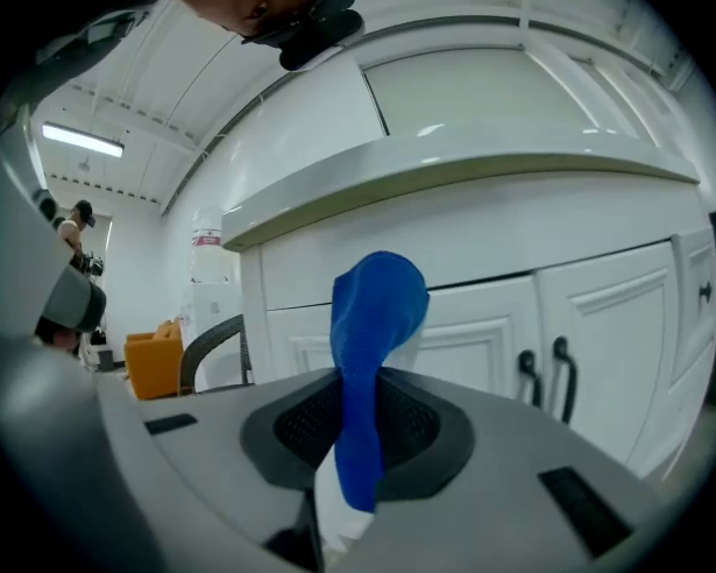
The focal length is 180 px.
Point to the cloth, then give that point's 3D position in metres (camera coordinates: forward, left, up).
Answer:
(373,339), at (0.099, -0.009, -0.031)

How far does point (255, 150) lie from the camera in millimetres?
1054

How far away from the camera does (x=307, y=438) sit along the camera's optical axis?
65mm

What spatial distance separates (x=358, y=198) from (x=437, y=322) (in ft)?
0.44

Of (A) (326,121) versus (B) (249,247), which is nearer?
(B) (249,247)

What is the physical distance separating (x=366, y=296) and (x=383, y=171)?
104mm

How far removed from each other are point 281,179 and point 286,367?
22.3 centimetres

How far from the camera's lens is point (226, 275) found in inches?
36.04

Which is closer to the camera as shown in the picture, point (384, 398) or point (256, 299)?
point (384, 398)

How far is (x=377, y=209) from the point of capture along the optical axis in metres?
0.16

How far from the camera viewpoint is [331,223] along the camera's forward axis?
7.08 inches

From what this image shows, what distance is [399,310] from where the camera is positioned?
4.14 inches

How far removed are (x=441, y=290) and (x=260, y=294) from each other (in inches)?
8.57

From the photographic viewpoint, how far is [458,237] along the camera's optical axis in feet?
0.45

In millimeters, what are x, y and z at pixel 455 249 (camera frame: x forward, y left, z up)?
(137, -84, 32)

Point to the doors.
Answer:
[605, 327]

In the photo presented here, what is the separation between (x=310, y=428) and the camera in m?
0.07

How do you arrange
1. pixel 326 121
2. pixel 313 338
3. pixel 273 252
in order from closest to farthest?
1. pixel 313 338
2. pixel 273 252
3. pixel 326 121

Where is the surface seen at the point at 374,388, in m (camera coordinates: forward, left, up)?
(0.093, -0.009, -0.059)
